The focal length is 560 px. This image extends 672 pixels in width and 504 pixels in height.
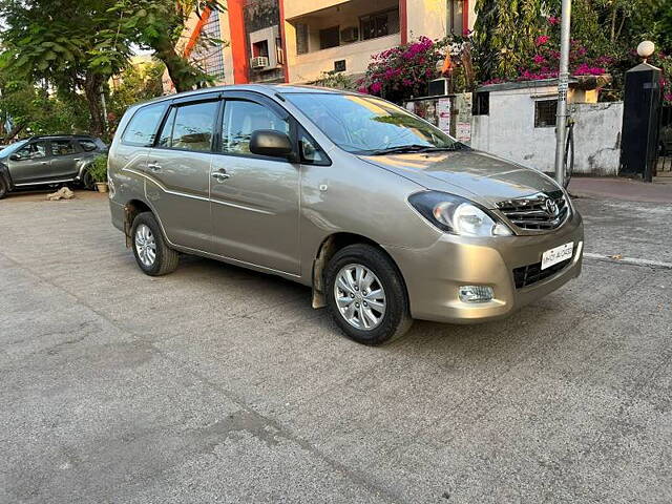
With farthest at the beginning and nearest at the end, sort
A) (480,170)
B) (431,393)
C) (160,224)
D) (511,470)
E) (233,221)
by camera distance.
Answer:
(160,224), (233,221), (480,170), (431,393), (511,470)

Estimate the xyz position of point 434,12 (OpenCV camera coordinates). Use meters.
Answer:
(3.27, -7.99, 18.69)

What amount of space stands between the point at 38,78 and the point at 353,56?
1165 centimetres

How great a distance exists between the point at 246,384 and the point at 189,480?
36.2 inches

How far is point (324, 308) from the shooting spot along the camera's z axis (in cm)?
475

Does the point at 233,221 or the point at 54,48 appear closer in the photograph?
the point at 233,221

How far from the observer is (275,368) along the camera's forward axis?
3654 millimetres

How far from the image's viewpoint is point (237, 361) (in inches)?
148

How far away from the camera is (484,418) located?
9.72 feet

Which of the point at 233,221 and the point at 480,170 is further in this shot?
the point at 233,221

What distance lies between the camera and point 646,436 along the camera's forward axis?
2.74 metres

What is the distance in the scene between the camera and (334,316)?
409 cm

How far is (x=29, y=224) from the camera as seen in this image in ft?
34.1

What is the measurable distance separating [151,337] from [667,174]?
12.5 metres

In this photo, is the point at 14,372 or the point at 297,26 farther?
the point at 297,26

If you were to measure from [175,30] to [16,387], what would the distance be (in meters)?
11.7

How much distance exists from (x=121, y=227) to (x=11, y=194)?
12.3 metres

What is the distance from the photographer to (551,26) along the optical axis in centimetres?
1509

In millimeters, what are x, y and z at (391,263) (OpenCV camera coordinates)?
(358, 72, 3645)

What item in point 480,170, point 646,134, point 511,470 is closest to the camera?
point 511,470

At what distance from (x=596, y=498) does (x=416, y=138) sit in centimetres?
305

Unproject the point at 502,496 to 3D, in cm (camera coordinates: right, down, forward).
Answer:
(71, 103, 238)

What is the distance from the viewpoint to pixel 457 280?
3.37 metres
